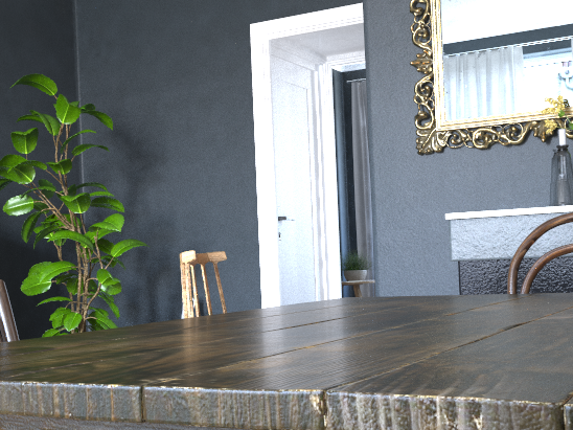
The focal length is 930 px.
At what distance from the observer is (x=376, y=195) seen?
413 centimetres

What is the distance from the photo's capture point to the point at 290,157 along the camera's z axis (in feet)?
19.8

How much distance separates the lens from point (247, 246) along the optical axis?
5.69m

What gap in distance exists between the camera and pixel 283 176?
594 centimetres

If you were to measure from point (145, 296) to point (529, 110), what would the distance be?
3036 millimetres

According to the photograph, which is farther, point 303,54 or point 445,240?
point 303,54

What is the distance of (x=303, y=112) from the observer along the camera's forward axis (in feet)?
20.6

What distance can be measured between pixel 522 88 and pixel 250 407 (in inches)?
133

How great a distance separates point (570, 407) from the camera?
59 cm

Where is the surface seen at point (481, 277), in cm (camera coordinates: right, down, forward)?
(68, 22, 333)

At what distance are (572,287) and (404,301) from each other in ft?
4.53

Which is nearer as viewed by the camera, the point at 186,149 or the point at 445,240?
the point at 445,240

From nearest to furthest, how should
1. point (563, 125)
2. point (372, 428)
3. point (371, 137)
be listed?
1. point (372, 428)
2. point (563, 125)
3. point (371, 137)

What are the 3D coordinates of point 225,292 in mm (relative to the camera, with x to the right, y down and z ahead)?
(-382, 482, 5752)

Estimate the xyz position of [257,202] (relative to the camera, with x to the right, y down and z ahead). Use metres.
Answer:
(-0.18, -0.08, 5.63)

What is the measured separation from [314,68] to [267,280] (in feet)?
5.41

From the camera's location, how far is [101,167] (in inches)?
244

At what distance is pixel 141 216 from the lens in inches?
238

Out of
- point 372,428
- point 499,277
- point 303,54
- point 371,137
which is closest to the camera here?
point 372,428

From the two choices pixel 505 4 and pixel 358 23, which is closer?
pixel 505 4

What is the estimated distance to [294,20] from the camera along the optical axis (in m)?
5.55

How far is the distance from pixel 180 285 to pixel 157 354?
494 centimetres

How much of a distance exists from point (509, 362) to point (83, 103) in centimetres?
576
